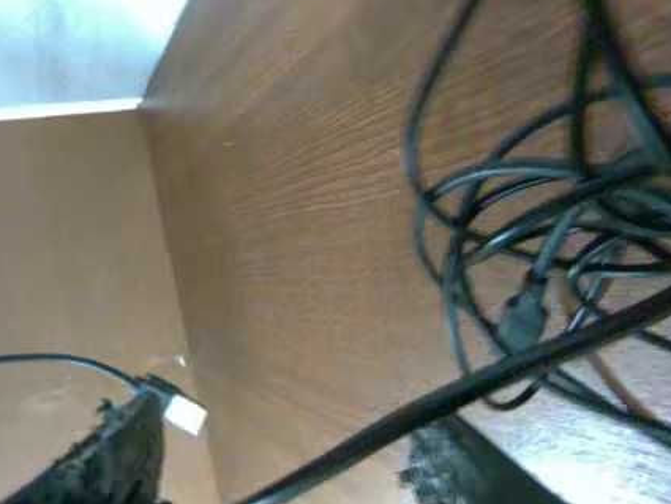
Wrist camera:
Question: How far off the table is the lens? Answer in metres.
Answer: 0.173

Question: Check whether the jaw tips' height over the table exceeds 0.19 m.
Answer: Nope

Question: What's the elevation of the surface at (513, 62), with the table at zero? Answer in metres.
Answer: 0.000

